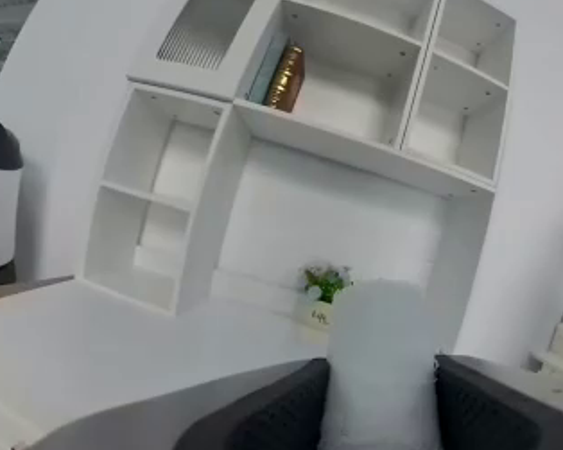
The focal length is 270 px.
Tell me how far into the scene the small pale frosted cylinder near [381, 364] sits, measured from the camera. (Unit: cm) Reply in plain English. The distance between the lens and the small pale frosted cylinder near [381, 364] is 8.5 cm.
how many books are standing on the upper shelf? There are two books on the upper shelf.
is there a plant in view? Yes, there's a small plant in view.
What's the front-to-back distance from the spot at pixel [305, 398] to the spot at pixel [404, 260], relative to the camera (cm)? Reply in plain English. The range offset of the spot at pixel [404, 260] beyond the spot at pixel [305, 398] is 73.2 cm.
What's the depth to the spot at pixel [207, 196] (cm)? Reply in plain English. The distance between the camera and the spot at pixel [207, 196] comes out to 66.1 cm.
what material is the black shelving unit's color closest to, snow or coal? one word Snow
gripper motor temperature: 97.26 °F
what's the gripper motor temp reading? The gripper motor temperature is 97.26 °F.
